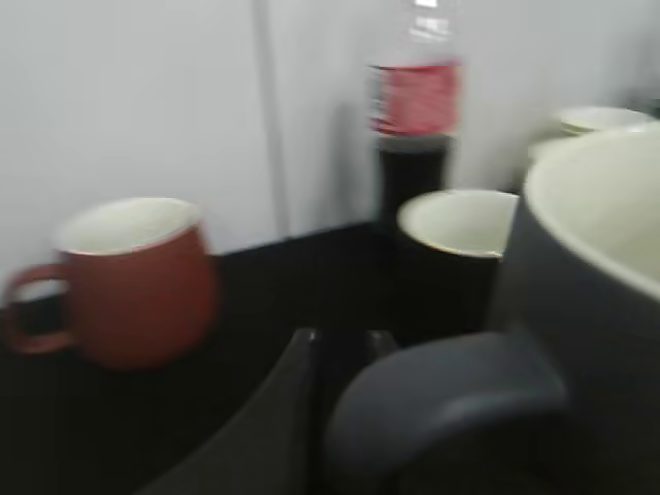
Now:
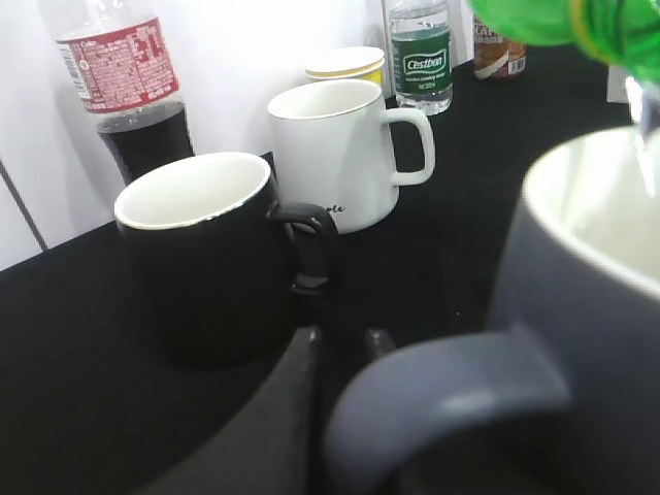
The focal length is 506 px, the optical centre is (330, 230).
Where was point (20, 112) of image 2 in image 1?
[306, 117]
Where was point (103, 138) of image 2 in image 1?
[373, 154]
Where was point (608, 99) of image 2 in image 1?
out of view
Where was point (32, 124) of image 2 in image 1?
[311, 128]
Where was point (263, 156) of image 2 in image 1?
hidden
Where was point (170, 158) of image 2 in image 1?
[430, 185]
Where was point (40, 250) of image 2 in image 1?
[282, 235]
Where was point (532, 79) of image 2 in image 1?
out of view
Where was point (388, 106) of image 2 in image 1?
hidden
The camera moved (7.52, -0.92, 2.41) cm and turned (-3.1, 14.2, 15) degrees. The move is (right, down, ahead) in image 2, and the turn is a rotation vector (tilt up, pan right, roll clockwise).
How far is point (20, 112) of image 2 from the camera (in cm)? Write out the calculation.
In image 1: (306, 117)
Lens distortion: small
Without the rotation = (306, 117) rotated by (3.1, -14.2, -15) degrees = (141, 109)
Shift in x = 141 - 20 = 121 px
Pixels from centre = 141 - 330 = -189 px
Depth = (focal length * move right - pixels from centre * move ahead) / shift = (506 * 7.52 - (-189) * 2.41) / 121 = (3805.12 - (-455.49)) / 121 = 4260.61 / 121 = 35.2 cm
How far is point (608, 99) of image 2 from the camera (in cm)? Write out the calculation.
In image 1: out of view, so can't triangulate
Depth by eye ≈ 47.0 cm
